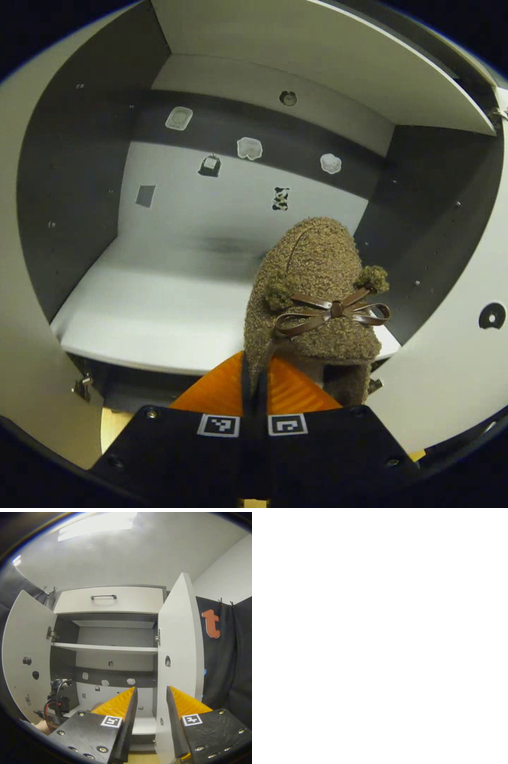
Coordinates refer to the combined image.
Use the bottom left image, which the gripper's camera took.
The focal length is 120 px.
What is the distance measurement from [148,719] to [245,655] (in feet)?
2.978

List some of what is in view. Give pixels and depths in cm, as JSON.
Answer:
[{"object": "metal handle", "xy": [104, 595], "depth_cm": 44.6}]

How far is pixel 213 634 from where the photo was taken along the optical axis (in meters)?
0.664

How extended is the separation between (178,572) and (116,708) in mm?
2377

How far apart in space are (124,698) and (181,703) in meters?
0.064

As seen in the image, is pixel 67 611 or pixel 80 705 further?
pixel 80 705

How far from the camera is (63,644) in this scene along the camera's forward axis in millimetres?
448

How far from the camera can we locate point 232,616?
0.687m

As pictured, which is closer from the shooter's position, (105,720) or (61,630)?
(105,720)

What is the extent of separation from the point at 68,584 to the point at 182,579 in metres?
2.568

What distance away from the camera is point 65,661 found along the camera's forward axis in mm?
561

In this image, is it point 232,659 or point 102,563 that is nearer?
point 232,659

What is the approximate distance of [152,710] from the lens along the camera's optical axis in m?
0.544

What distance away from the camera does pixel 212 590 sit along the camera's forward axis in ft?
3.961

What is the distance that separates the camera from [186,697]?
3.80 inches

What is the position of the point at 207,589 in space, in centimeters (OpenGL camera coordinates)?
(129.2, 95.0, -133.7)

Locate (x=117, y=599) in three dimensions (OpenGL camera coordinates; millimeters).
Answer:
(-44, 186, -452)

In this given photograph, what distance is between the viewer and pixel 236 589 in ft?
2.365
